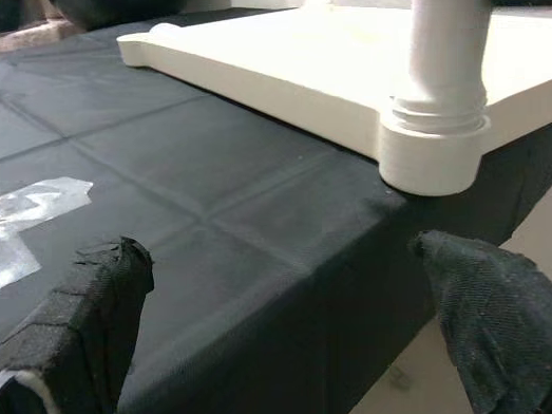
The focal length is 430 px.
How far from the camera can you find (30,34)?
1.126 m

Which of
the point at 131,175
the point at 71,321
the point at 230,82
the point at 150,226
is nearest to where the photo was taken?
the point at 71,321

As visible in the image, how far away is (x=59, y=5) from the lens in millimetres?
985

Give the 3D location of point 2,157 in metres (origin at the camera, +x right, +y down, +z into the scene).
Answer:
(-0.220, -0.040, 0.337)

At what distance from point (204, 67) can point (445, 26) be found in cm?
30.1

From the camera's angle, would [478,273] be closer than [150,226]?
Yes

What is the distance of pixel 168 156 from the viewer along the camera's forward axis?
32.6 centimetres

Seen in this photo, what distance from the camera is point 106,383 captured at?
0.075m

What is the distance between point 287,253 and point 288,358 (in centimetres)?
5.0

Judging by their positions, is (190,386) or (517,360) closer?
(517,360)

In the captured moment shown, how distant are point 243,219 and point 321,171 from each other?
74mm

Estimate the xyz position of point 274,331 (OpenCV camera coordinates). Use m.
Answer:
(0.000, 0.055, 0.190)

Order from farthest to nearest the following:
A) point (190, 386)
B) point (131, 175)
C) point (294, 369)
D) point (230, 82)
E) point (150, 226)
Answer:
point (230, 82) > point (131, 175) > point (150, 226) > point (294, 369) > point (190, 386)

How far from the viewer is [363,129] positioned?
295mm

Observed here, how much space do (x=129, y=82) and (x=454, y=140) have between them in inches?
16.38

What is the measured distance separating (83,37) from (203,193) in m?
0.706

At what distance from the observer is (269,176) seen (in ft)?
0.952

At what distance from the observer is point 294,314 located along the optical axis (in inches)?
7.79

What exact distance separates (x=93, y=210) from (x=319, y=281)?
0.147 m

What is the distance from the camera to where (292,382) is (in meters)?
0.208

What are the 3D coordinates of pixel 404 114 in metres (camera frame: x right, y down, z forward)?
(0.065, -0.047, 0.221)

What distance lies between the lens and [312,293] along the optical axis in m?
0.204

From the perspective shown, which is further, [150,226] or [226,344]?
[150,226]
